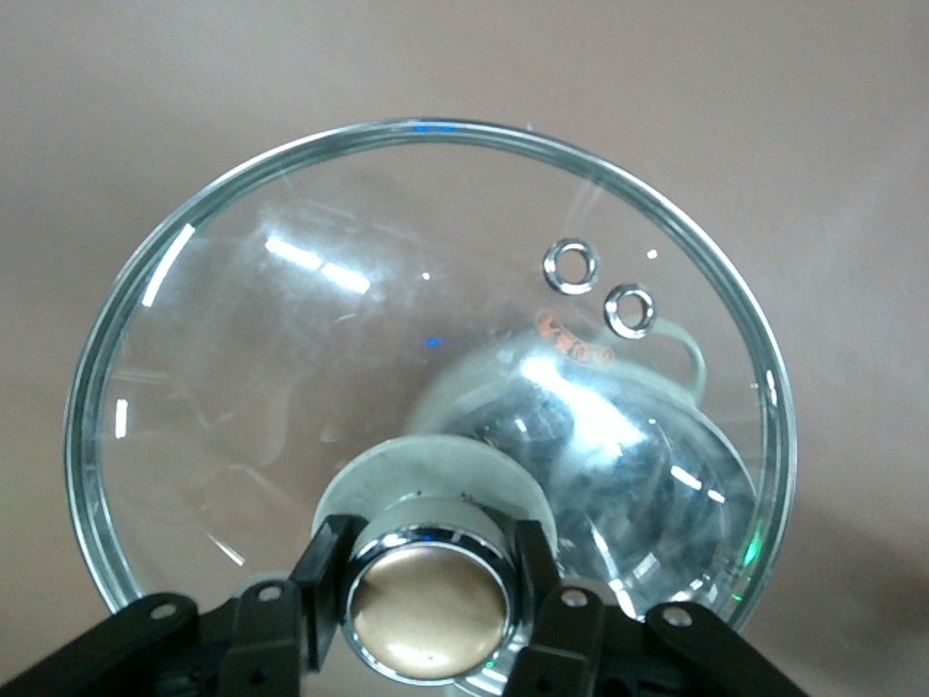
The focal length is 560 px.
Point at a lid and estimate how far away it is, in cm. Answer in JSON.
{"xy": [588, 363], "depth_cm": 20.4}
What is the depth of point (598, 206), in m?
0.386
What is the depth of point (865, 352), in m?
0.445
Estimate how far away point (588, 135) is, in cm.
41.9
